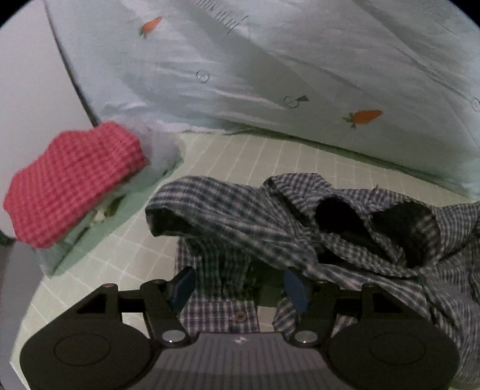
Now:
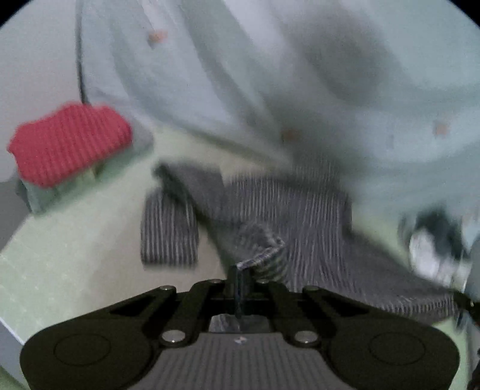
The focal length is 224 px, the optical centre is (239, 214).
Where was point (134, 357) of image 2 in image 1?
on the gripper
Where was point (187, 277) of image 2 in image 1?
hidden
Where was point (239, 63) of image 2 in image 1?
[265, 26]
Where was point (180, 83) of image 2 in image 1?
[198, 71]
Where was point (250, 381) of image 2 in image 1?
on the gripper
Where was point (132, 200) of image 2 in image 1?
[159, 243]
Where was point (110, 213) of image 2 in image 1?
[131, 267]
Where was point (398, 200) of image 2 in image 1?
out of view
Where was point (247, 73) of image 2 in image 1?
[281, 36]
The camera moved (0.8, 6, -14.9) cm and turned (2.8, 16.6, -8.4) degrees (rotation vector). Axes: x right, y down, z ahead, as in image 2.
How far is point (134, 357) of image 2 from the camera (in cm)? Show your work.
Same point in image 1: it moves with the camera, so can't triangulate
Depth ≈ 4.6 cm
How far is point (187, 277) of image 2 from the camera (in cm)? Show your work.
Same point in image 1: hidden, so can't triangulate
Depth ≈ 34.6 cm
